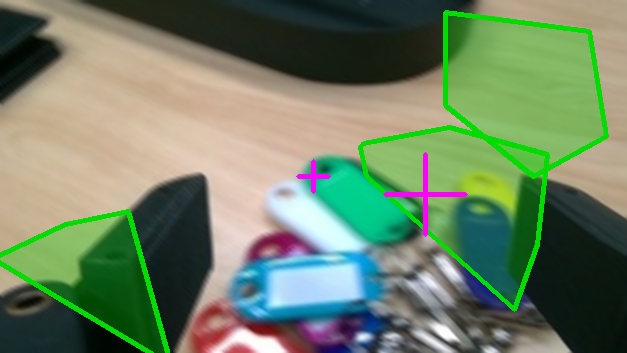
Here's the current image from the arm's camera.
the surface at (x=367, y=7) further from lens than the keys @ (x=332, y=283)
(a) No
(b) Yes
b
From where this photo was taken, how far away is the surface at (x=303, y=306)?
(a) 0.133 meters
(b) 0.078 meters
a
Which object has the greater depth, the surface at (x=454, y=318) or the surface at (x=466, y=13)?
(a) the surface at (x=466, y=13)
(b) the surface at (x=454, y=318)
a
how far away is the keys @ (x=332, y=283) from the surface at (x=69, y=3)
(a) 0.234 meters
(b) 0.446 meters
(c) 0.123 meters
a
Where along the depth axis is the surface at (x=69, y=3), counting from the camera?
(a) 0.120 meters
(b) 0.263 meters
b
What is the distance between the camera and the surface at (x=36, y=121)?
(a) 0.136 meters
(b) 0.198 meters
b
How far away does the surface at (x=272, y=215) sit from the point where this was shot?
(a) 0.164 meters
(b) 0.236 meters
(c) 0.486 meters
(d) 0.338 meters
a
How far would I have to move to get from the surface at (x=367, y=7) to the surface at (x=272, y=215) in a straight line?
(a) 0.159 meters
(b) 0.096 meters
a
